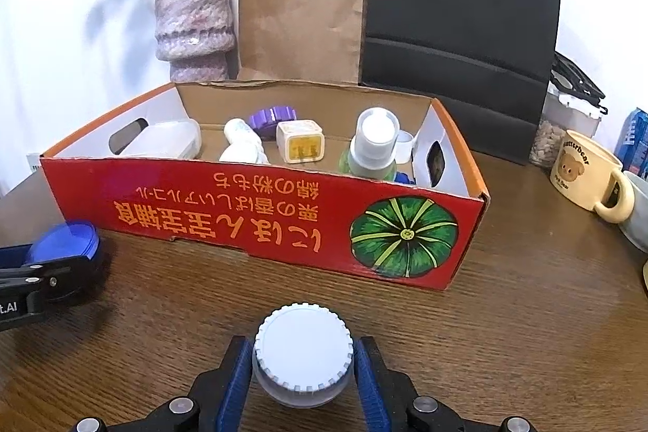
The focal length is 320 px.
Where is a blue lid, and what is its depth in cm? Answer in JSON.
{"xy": [70, 239], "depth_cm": 18.5}
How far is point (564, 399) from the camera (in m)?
0.128
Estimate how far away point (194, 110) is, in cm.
37.4
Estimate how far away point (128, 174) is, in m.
0.180
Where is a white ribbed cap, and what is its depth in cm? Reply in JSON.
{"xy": [303, 343], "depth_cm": 11.4}
